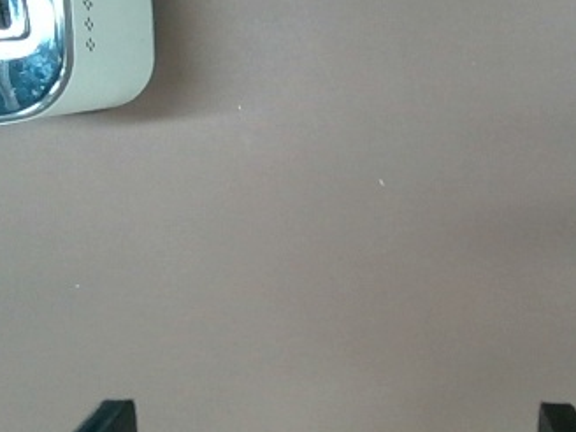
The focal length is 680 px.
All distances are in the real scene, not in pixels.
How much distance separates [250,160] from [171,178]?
7.3cm

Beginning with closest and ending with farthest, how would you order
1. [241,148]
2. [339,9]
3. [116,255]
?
[339,9]
[241,148]
[116,255]

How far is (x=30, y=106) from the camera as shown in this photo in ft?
1.483

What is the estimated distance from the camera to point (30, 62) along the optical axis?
443 mm

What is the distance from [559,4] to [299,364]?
0.398 metres

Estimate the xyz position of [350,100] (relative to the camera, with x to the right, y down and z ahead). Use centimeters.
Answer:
(5.5, -10.0, 58.8)

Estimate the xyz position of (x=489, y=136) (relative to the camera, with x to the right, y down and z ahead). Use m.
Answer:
(0.176, -0.070, 0.576)

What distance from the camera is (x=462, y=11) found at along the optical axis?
55.7cm

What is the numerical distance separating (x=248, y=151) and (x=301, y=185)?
5.5cm

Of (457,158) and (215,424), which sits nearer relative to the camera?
(457,158)

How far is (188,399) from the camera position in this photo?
672 millimetres

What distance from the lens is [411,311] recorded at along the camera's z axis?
24.45 inches

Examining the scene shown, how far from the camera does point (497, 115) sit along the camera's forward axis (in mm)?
571

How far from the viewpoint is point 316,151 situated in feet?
1.974

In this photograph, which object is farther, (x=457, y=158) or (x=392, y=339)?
(x=392, y=339)

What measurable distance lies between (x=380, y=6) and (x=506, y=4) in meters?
0.107

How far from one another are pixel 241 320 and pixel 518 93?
0.324 m

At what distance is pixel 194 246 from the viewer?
0.638 m

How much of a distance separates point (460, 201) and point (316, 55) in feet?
0.589

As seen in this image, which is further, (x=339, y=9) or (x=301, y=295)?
(x=301, y=295)

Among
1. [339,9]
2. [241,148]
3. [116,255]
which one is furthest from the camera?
[116,255]

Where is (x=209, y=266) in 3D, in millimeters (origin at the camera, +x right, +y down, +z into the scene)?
(-69, 45, 639)

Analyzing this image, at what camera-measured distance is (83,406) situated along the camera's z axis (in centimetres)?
68.9
